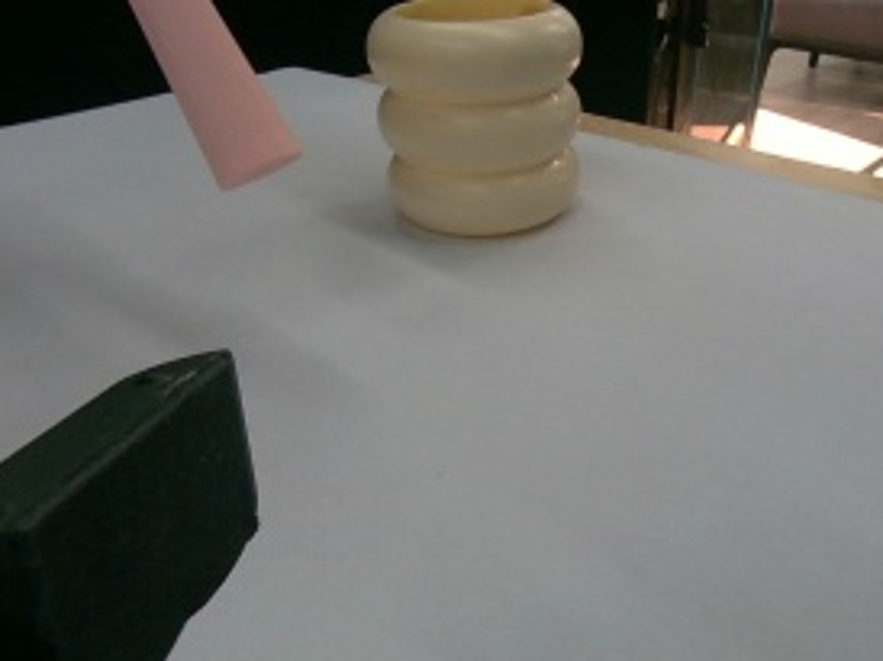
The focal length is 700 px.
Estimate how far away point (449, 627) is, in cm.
17.5
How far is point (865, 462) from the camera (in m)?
0.22
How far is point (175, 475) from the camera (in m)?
0.07
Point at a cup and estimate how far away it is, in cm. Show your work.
Pixel: (481, 114)
Opposite edges: (378, 119), (578, 119)
Apparent span = 578 - 378 = 200 px
Physical span: about 9.7 cm
Depth = focal length * physical span / apparent span = 700 * 9.7 / 200 = 33.9 cm
